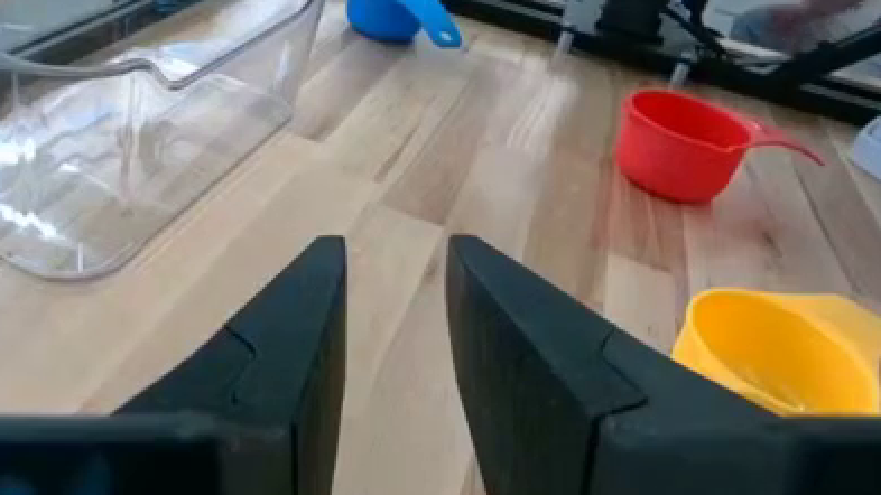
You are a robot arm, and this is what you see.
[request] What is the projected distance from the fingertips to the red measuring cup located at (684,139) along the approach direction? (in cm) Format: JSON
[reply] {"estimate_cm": 32.1}
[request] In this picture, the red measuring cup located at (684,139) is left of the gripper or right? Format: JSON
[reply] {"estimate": "right"}
